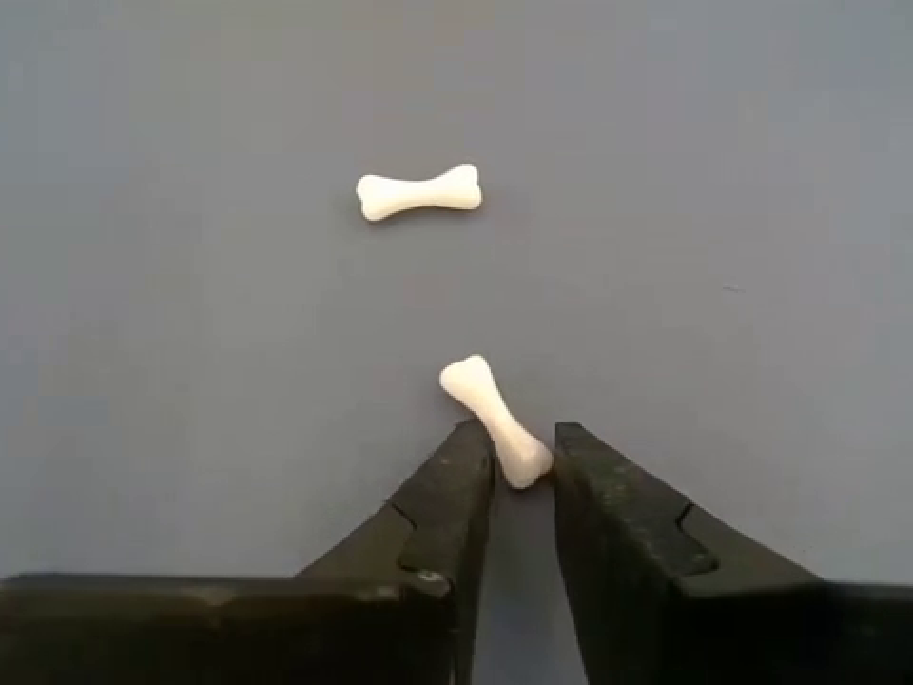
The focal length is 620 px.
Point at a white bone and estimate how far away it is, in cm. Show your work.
Pixel: (493, 417)
Edge pixels: (456, 362), (538, 479)
Apparent span = sqrt((538 - 456)**2 + (479 - 362)**2) = 143 px
Physical span ~ 2.3 cm
Depth = focal length * physical span / apparent span = 620 * 2.3 / 143 = 10.0 cm
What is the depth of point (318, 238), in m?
0.111
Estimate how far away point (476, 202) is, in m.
0.114
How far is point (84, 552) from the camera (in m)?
0.092
